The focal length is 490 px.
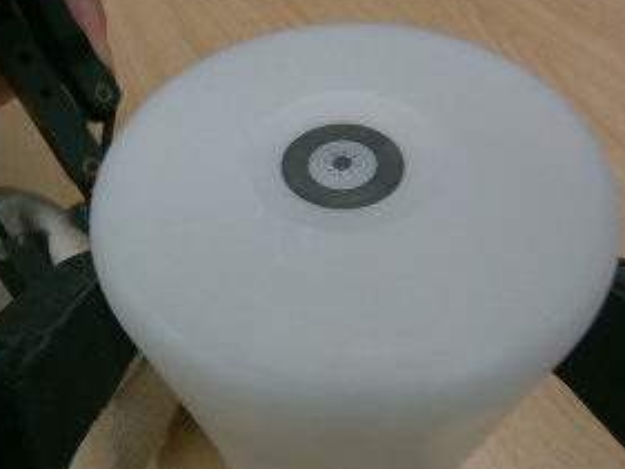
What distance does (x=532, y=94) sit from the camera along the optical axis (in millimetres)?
77

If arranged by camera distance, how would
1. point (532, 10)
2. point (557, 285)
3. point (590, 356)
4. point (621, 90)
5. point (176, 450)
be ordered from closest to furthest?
1. point (557, 285)
2. point (590, 356)
3. point (176, 450)
4. point (621, 90)
5. point (532, 10)

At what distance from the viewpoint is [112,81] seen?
144 mm

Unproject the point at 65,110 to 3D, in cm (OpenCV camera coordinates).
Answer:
(-7.1, -3.6, 13.6)

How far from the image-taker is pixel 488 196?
6.5 centimetres

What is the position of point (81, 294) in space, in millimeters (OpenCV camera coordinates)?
(-35, 9, 71)

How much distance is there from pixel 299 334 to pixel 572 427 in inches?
5.92

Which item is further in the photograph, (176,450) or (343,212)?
(176,450)

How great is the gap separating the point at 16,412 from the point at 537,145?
7.9cm

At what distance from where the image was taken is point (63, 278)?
75 mm

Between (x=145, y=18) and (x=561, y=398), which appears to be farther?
(x=145, y=18)

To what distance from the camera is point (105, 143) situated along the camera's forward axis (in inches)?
5.82

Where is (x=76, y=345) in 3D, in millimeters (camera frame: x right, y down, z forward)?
(-34, 16, 69)

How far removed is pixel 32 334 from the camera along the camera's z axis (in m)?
0.06

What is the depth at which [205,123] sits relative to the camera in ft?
0.25

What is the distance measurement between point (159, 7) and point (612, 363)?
368 millimetres

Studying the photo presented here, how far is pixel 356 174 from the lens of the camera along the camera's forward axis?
0.07 meters

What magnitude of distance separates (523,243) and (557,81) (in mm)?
254

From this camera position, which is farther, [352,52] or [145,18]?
[145,18]

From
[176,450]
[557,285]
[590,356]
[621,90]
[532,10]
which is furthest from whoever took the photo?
[532,10]

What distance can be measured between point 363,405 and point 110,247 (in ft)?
0.13

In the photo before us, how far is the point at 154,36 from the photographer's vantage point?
327 mm

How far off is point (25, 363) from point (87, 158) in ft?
0.31
